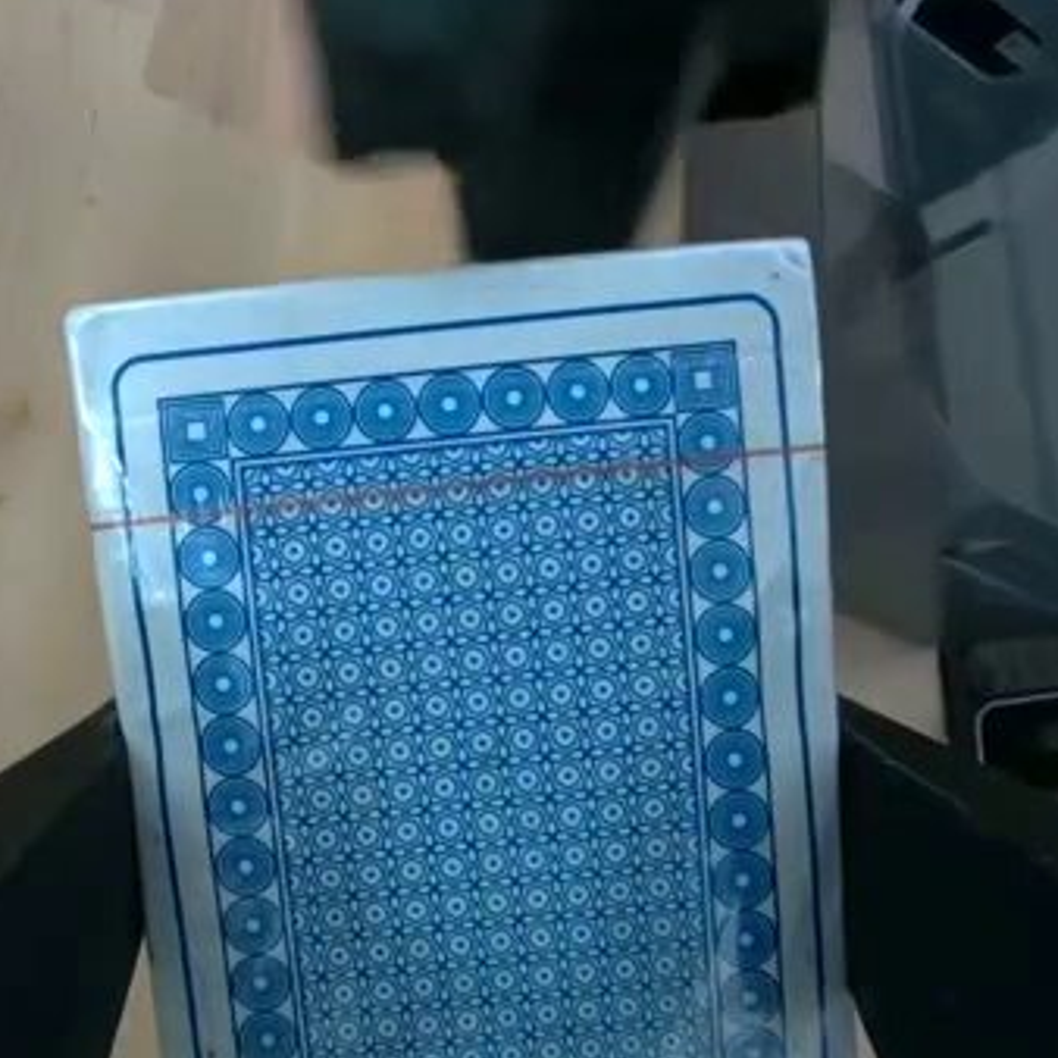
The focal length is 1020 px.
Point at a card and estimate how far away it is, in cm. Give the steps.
Position in the image: (458, 480)
Edge pixels: (123, 720), (829, 673)
Size in the image = √((829 - 123)² + (720 - 673)²) = 708 px
True size ≈ 6.2 cm
Distance from the camera = focal length · true size / size in the image = 1020 · 6.2 / 708 = 8.9 cm
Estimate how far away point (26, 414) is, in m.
0.20
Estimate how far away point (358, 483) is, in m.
0.09
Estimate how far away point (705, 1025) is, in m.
0.09
